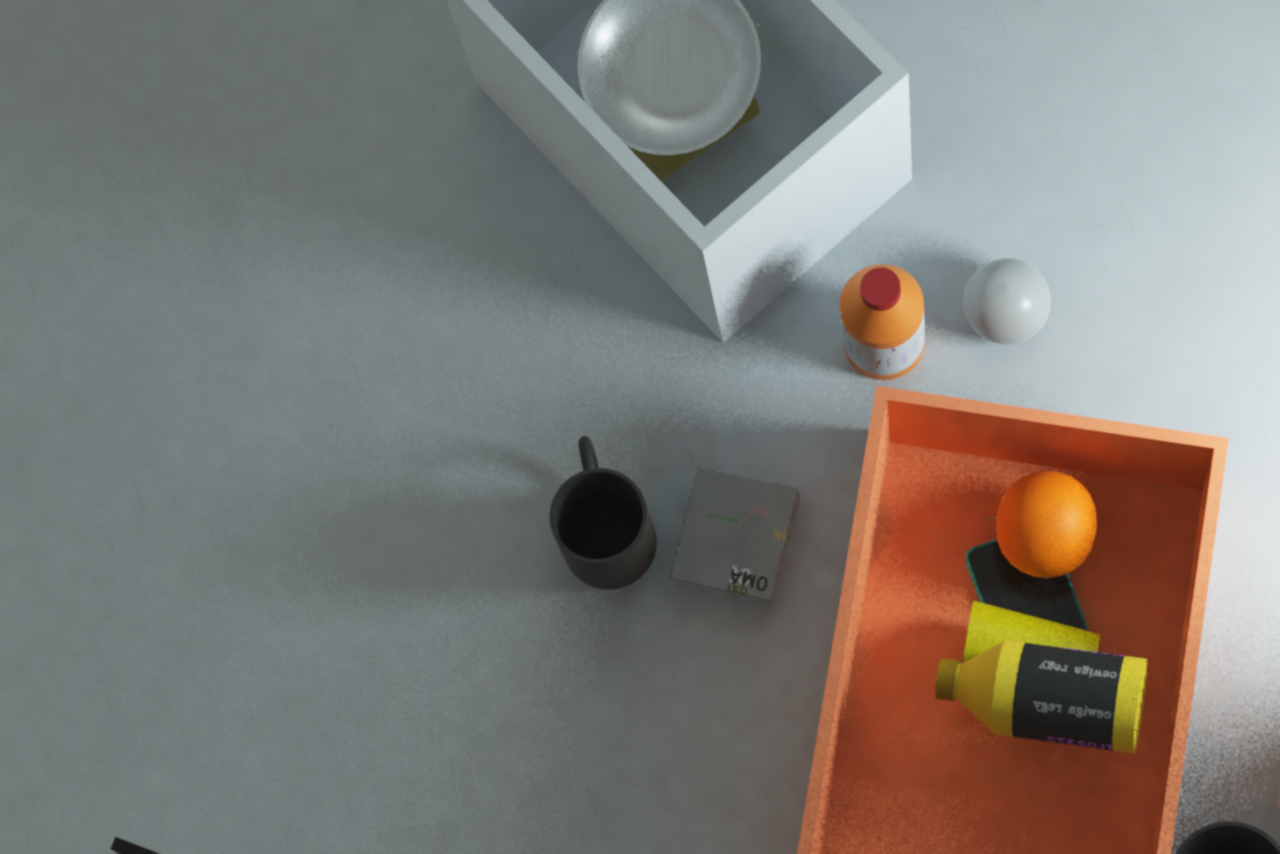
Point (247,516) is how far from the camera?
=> 2.61 meters.
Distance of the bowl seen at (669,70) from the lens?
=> 2.52 meters.
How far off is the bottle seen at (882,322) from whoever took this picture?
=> 2.49 meters.
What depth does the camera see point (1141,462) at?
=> 2.50 meters.
